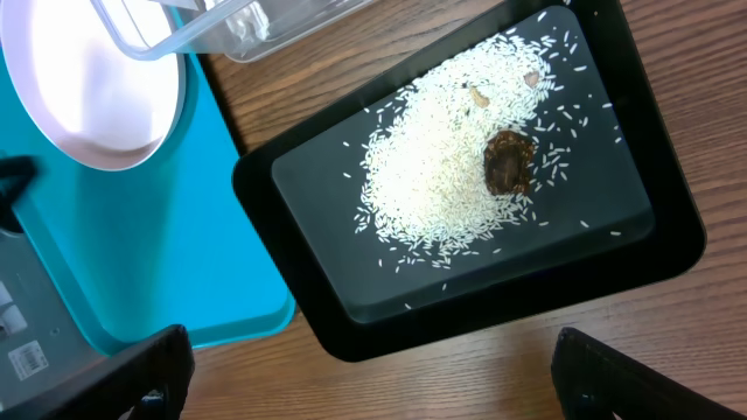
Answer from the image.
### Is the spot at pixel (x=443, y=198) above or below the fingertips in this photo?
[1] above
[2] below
1

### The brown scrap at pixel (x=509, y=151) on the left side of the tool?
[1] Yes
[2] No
2

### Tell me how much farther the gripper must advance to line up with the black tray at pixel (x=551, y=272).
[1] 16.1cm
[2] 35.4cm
1

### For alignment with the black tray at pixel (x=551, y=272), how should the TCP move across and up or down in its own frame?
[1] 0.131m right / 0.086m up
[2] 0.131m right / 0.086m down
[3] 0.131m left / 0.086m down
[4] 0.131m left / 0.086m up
2

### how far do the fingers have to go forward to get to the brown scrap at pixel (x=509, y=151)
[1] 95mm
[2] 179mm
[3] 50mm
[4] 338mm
2

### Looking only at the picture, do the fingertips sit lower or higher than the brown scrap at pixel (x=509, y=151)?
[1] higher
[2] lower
2

